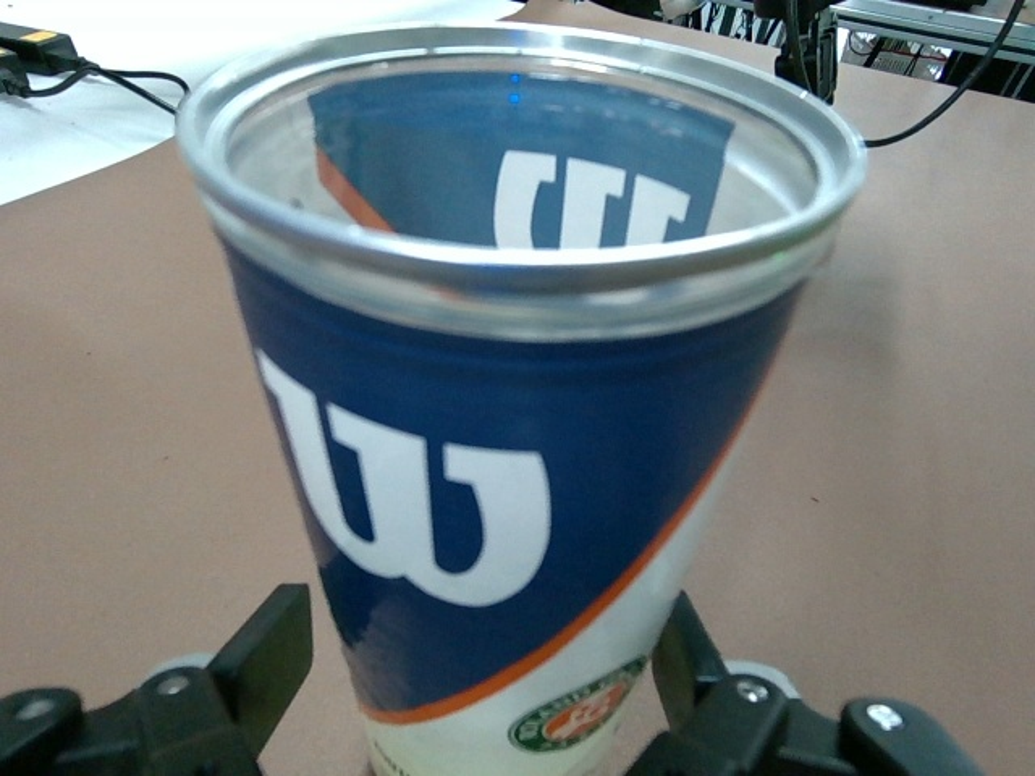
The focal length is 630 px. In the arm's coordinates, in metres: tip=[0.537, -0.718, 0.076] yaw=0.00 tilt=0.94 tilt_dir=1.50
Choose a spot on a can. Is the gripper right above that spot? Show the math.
Can: pixel (476, 445)
Going straight down, the gripper lands at: (474, 741)
Offset right in the image ≈ -0.004 m
Offset up in the image ≈ -0.030 m (measured in the arm's xy plane; from this camera angle, the point appears above the landing spot)
Image right, in the arm's axes = (cos(yaw), sin(yaw)) = (cos(0.00), sin(0.00)) = (1.000, 0.000)
Image up, in the arm's axes = (-sin(yaw), cos(yaw)) = (0.000, 1.000)
Move = offset right × image right + offset up × image up = -0.004 × (1.000, 0.000) + (-0.030) × (0.000, 1.000) = (-0.004, -0.030) m
New position = tip + move = (0.537, -0.718) + (-0.004, -0.030) = (0.533, -0.748) m
Length of the move = √((-0.004)² + (-0.030)²) = 0.030 m
Lined up (within 0.02 m)? 0.030 ≥ 0.02, so no
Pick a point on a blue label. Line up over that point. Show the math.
Blue label: pixel (519, 469)
Going straight down, the gripper lands at: (474, 741)
Offset right in the image ≈ 0.002 m
Offset up in the image ≈ -0.031 m (measured in the arm's xy plane; from this camera angle, the point appears above the landing spot)
Image right, in the arm's axes = (cos(yaw), sin(yaw)) = (cos(0.00), sin(0.00)) = (1.000, 0.000)
Image up, in the arm's axes = (-sin(yaw), cos(yaw)) = (0.000, 1.000)
Move = offset right × image right + offset up × image up = 0.002 × (1.000, 0.000) + (-0.031) × (0.000, 1.000) = (0.002, -0.031) m
New position = tip + move = (0.537, -0.718) + (0.002, -0.031) = (0.539, -0.749) m
Length of the move = √(0.002² + (-0.031)²) = 0.031 m
Already lined up (within 0.02 m)? 0.031 ≥ 0.02, so no
